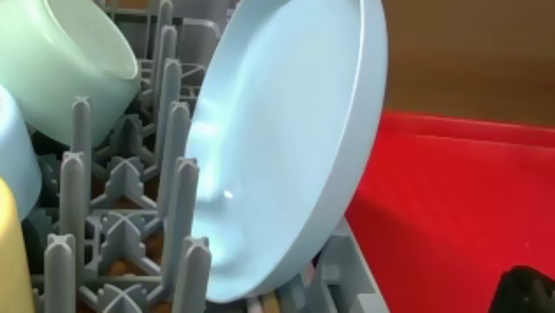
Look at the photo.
closest to cam between the plate near 292,122 and the spot at pixel 359,298? the spot at pixel 359,298
Straight-line distance, the spot at pixel 520,167 to the spot at pixel 352,183? approx. 33.3 cm
How much larger is the depth of the spot at pixel 483,7 than that of the spot at pixel 167,196? approx. 35.5 cm
If I'm looking through this camera, how far away is the spot at pixel 118,41? approx. 37.5 cm
What distance separates the spot at pixel 352,183 from the camera? approx. 21.6 cm
